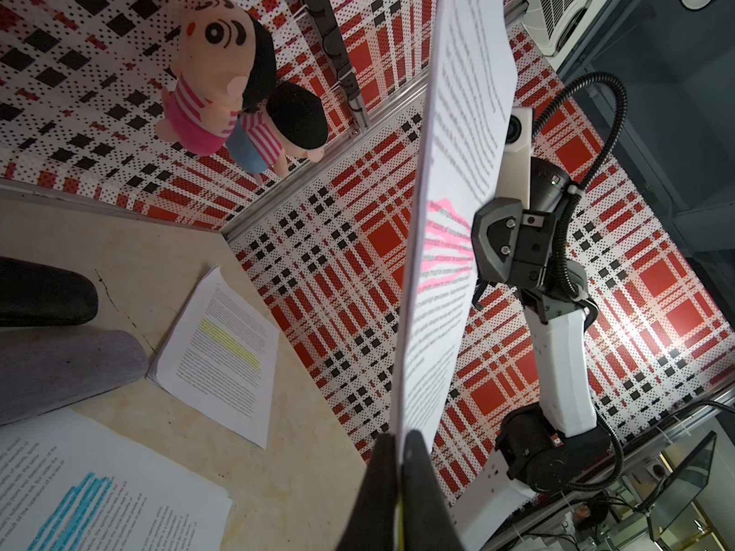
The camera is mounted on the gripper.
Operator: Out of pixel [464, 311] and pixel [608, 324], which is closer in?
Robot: pixel [464, 311]
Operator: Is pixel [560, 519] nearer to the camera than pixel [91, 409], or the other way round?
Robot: pixel [91, 409]
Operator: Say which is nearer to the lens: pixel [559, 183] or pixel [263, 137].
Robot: pixel [559, 183]
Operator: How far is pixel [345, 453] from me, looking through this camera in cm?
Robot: 72.0
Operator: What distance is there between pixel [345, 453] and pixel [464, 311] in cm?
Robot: 64.0
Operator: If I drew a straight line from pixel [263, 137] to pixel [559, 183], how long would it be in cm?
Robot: 45.7
